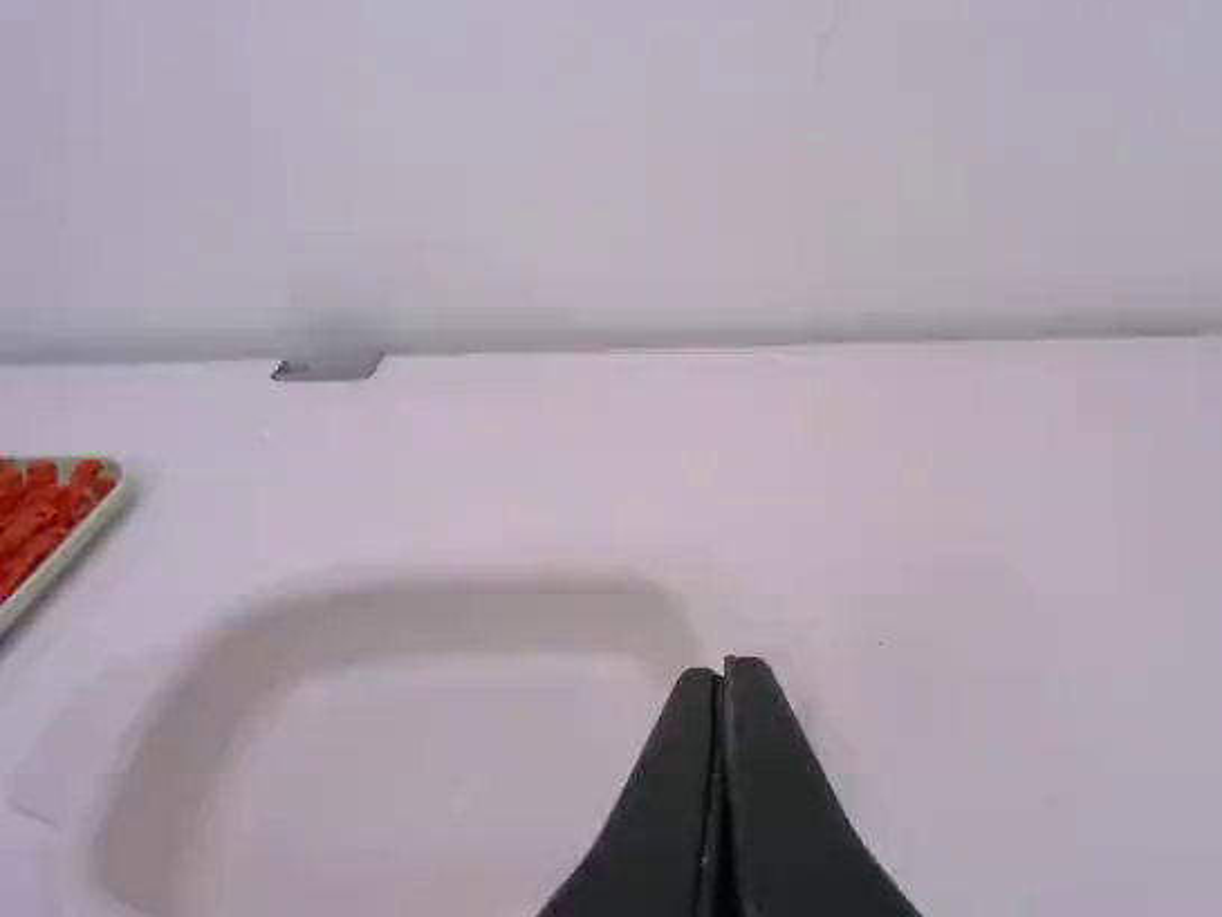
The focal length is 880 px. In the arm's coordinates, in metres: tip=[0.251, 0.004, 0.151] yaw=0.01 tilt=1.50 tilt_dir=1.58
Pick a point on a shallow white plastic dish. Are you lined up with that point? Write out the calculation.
Shallow white plastic dish: at (28, 593)
Spot straight below the gripper: below the picture
Error right in the picture ≈ -0.303 m
Error up in the picture ≈ 0.214 m
Picture right, in the arm's axes = (cos(yaw), sin(yaw)) = (cos(0.01), sin(0.01)) = (1.000, 0.010)
Picture up, in the arm's axes = (-sin(yaw), cos(yaw)) = (-0.010, 1.000)
Move = error right × picture right + error up × picture up = -0.303 × (1.000, 0.010) + 0.214 × (-0.010, 1.000) = (-0.305, 0.211) m
New position = tip + move = (0.251, 0.004) + (-0.305, 0.211) = (-0.054, 0.215) m
Length of the move = √((-0.305)² + 0.211²) = 0.371 m
Lined up (within 0.02 m)? 0.371 ≥ 0.02, so no
